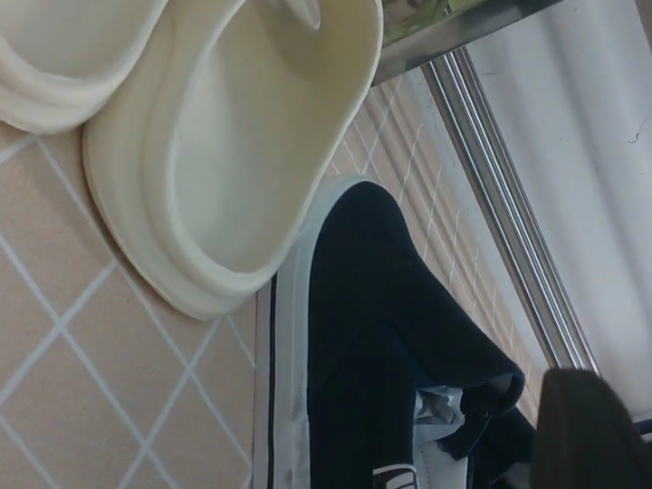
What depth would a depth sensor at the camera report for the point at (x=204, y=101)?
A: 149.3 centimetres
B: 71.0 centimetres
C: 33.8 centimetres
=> C
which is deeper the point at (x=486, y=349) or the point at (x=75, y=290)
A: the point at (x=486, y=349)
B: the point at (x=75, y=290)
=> A
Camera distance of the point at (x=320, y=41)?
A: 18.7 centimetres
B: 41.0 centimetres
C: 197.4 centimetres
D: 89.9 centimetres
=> B
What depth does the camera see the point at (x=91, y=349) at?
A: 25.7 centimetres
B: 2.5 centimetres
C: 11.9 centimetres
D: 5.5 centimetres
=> A
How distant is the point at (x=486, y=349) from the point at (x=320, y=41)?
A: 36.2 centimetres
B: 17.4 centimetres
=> B
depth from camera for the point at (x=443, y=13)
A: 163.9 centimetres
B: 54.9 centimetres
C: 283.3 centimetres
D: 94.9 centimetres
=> B
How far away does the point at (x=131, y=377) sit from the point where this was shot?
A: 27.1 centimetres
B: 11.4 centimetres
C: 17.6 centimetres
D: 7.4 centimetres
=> A
